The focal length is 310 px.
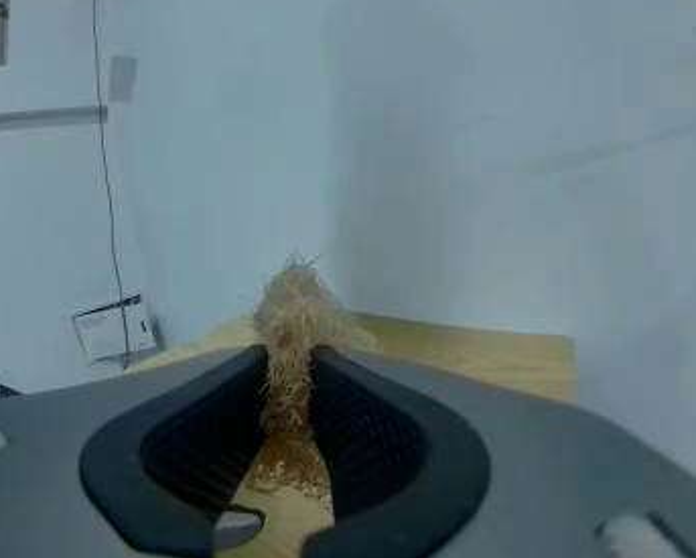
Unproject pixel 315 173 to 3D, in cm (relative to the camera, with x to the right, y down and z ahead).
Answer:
(-5.9, -20.0, 56.1)

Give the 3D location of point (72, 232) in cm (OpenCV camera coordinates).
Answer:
(-103.7, -12.1, 88.0)

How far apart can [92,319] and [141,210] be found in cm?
48.9

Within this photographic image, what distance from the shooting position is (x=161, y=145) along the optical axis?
849mm

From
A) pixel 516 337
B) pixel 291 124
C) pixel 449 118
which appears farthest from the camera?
pixel 291 124

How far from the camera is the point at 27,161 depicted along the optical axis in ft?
2.277

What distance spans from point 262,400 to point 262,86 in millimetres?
640

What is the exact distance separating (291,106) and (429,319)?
0.473 metres

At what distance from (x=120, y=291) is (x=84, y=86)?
854 mm

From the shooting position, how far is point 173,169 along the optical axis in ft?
2.781

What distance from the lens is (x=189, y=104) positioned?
0.698 meters

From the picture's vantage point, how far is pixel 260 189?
0.661m

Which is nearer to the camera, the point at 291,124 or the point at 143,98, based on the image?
the point at 291,124

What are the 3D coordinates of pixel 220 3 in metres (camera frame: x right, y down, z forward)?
(-0.292, -0.657, 0.504)

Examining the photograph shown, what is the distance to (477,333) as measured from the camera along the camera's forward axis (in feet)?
1.611

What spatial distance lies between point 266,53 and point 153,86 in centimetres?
60.2

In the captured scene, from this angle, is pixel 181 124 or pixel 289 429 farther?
pixel 181 124

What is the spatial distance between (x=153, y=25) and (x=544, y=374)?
1.352 meters

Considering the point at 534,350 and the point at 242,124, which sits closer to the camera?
the point at 534,350

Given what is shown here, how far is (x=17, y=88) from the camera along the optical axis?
56.5cm

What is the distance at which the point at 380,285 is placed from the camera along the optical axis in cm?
57.6

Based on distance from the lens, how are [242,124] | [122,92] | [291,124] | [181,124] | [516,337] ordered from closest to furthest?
[516,337] < [291,124] < [242,124] < [181,124] < [122,92]

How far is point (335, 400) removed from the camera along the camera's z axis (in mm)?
98
